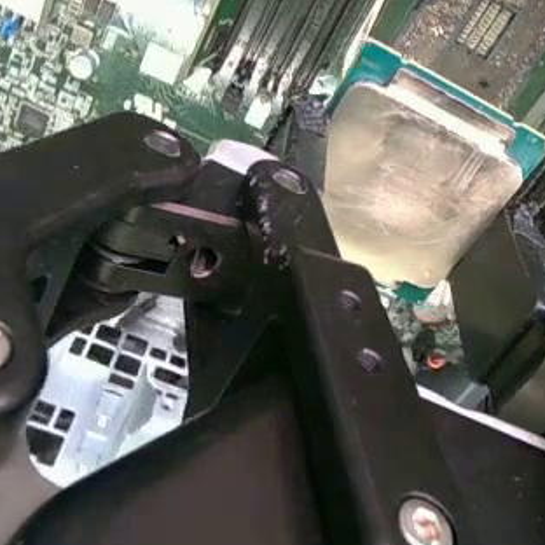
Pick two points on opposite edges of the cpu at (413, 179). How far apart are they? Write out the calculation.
Real size ≈ 4.0 cm
Endpoints: (327, 130), (488, 223)
Size in the image = √((488 - 327)² + (223 - 130)²) = 186 px
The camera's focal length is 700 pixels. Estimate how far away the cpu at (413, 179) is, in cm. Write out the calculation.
Depth = focal length · real size / size in the image = 700 · 4.0 / 186 = 15.1 cm
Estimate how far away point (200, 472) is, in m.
0.064
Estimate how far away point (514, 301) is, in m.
0.132
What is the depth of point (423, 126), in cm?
13.8
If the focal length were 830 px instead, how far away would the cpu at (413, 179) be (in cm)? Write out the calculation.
Depth = focal length · real size / size in the image = 830 · 4.0 / 186 = 17.8 cm
